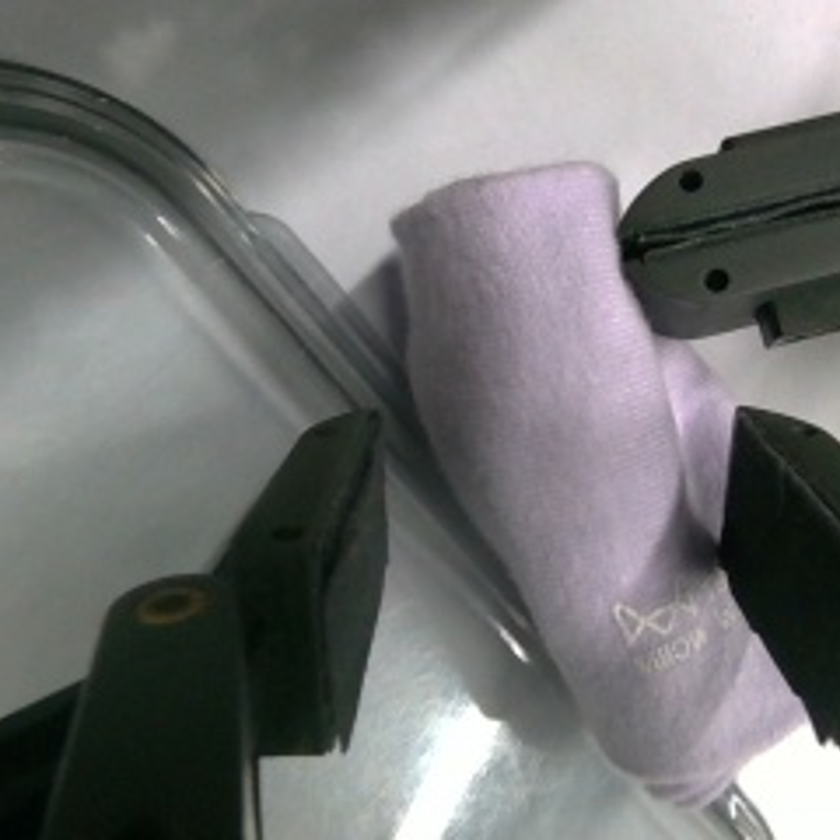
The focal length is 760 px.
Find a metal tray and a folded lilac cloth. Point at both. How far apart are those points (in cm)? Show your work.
Metal tray: at (5, 351), depth ≈ 8.9 cm
Folded lilac cloth: at (530, 351), depth ≈ 9.4 cm
Difference in the image plane ≈ 6.2 cm
Depth difference = 9.4 - 8.9 = 0.5 cm
Distance = √(difference in the image plane² + depth difference²) = √(6.2² + 0.5²) = 6.2 cm
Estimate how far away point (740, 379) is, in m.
0.170
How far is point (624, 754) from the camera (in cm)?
10.1
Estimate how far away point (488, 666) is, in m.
0.121
